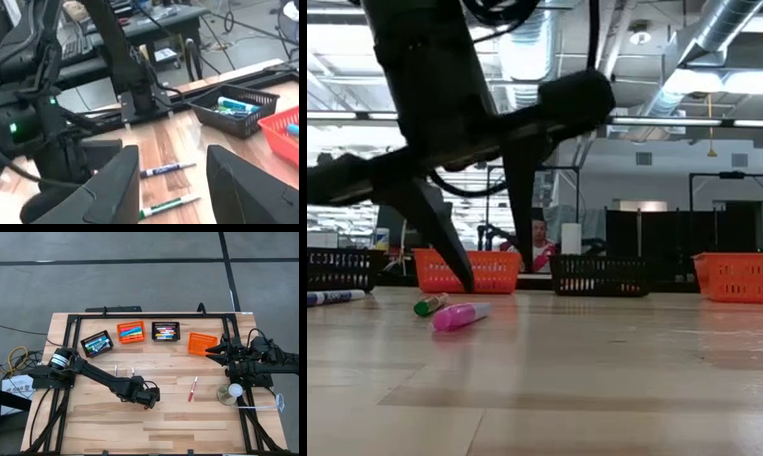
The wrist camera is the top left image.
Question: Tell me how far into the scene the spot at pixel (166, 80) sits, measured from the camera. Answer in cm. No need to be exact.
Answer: 347

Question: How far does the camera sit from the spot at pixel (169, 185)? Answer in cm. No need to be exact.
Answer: 55

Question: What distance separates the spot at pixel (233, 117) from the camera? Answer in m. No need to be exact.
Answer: 0.60

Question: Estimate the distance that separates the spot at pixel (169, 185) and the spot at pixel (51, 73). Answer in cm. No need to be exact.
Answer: 28

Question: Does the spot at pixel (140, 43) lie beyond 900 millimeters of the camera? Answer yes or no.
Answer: Yes.

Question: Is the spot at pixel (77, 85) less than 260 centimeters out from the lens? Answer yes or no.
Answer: Yes.

